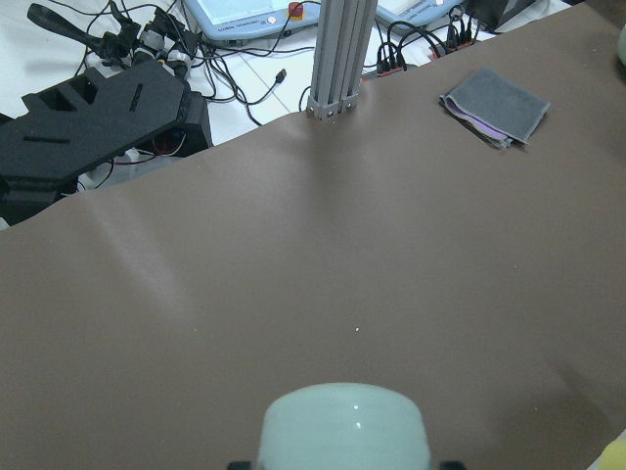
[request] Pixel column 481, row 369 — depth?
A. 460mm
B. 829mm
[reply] A
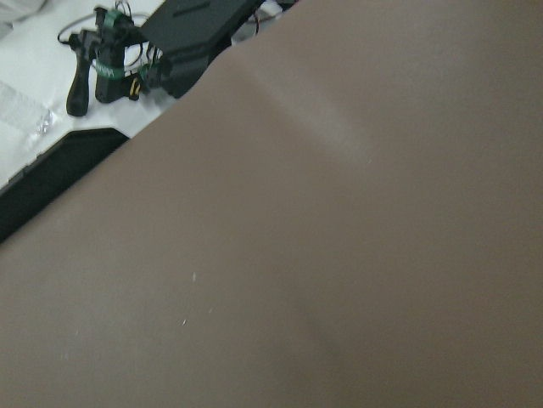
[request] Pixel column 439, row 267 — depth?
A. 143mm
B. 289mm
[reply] B
